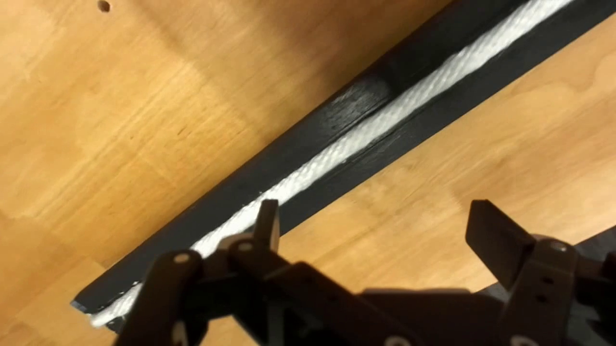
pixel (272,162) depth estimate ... 27.3cm
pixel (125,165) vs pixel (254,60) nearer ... Pixel (254,60)
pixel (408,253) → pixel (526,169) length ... 14.0cm
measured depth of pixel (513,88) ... 29.7cm
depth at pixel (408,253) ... 37.9cm
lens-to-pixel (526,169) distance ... 33.1cm
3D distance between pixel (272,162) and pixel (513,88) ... 21.2cm
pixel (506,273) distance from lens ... 13.1cm
